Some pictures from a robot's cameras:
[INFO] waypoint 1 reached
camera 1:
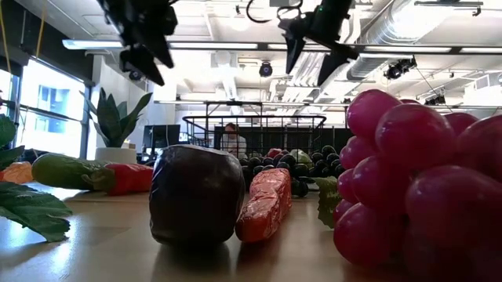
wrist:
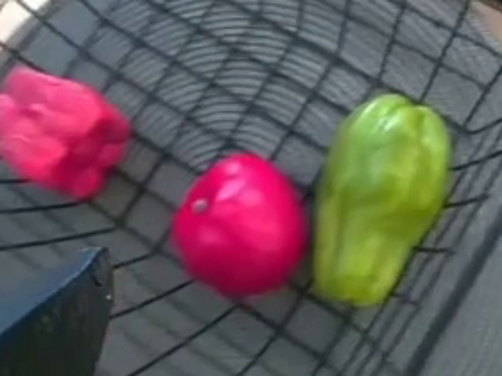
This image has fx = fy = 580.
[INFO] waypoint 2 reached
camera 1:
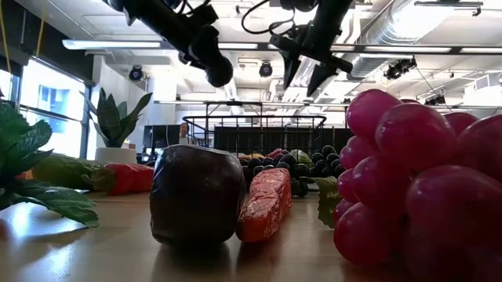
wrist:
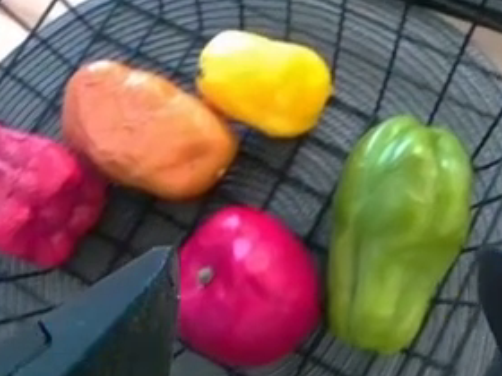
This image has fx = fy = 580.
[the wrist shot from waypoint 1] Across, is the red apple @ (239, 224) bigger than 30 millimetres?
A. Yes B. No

A. Yes

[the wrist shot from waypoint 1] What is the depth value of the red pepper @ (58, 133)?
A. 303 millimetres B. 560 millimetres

A. 303 millimetres

